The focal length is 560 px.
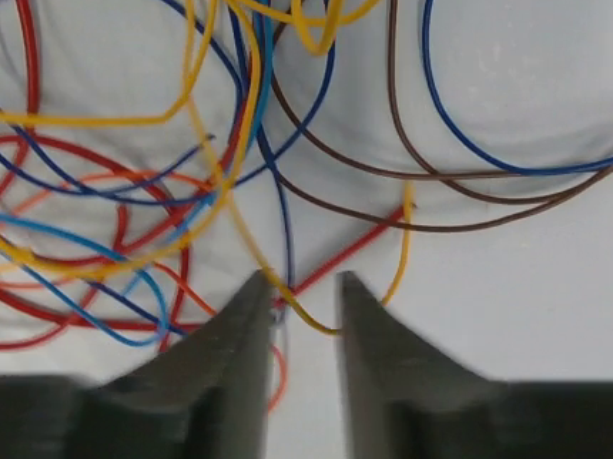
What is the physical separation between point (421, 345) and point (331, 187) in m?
0.085

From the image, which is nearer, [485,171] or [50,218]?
[485,171]

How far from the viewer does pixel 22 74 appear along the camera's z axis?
0.552ft

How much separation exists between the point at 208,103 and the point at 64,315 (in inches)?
4.01

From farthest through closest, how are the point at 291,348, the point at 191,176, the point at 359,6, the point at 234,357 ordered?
1. the point at 291,348
2. the point at 191,176
3. the point at 359,6
4. the point at 234,357

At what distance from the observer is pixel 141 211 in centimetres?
18.3

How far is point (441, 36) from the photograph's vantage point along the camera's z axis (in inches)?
5.82

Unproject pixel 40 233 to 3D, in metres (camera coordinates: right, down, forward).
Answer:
(-0.092, 0.001, 0.192)

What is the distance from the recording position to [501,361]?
189 mm

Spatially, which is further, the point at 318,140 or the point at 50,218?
the point at 50,218

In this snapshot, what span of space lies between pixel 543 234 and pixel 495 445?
0.143 m

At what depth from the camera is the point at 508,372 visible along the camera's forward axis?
19.1cm

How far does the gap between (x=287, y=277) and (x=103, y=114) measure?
0.254ft

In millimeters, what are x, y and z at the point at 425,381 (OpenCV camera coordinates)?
(16, 21, 76)

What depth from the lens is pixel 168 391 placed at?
0.071m

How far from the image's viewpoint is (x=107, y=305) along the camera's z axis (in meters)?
0.203

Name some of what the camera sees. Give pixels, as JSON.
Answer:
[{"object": "cables", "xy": [196, 60]}]

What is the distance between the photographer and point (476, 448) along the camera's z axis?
0.136 feet
